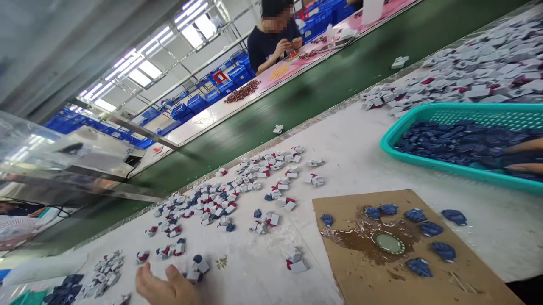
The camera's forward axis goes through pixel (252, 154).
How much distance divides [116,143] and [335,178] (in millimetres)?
1441

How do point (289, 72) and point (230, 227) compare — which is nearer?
point (230, 227)

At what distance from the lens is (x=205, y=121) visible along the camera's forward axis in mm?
922

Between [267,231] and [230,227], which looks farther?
[230,227]

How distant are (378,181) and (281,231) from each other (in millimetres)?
226

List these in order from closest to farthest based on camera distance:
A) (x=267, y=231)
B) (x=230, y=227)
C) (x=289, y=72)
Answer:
(x=267, y=231) → (x=230, y=227) → (x=289, y=72)

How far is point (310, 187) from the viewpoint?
0.30 m

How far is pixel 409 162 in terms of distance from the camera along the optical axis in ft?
0.80

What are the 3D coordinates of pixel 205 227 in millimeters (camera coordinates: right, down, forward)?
(-126, 260, 360)

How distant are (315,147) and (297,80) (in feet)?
1.94

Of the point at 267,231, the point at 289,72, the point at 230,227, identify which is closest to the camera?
the point at 267,231

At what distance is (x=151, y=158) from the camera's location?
0.99 meters

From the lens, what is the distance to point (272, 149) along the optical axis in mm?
417

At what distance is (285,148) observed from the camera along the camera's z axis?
15.28 inches

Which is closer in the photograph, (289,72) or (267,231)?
(267,231)

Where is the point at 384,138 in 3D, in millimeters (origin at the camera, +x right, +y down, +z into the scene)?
(238, -39, 242)

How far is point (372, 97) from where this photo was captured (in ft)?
1.15

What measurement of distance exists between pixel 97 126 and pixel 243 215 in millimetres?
3877

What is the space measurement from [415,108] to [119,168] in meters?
1.48

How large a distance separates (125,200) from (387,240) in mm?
985

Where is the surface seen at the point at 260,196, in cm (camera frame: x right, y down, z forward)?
(2.1, 14.3, 34.6)

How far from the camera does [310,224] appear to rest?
0.25 metres

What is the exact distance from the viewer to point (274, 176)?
0.36 m
